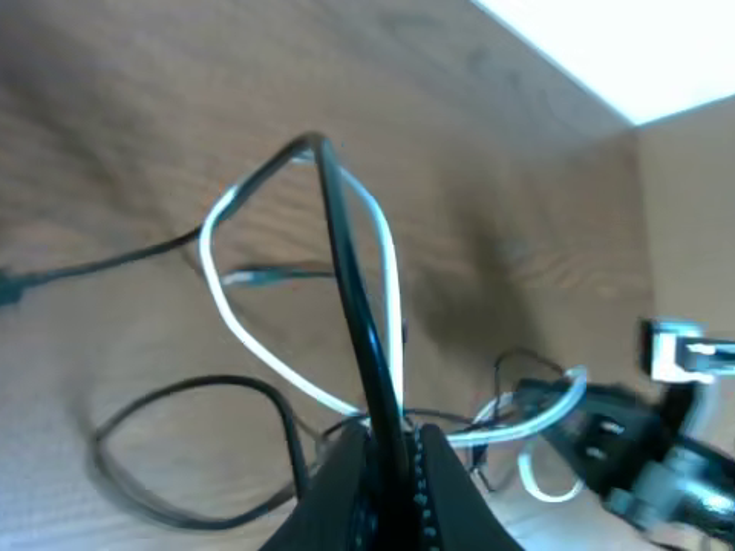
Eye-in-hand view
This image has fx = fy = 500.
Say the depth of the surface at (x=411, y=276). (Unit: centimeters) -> 45.2 cm
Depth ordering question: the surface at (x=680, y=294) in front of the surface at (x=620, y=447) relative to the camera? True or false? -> false
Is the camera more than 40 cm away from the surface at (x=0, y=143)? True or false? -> false
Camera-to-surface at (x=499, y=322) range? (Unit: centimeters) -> 53.9 cm
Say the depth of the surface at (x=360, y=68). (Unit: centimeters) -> 44.1 cm
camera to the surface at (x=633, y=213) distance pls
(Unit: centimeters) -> 87.2 cm
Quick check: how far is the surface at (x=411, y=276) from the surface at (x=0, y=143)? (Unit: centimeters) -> 30.4 cm
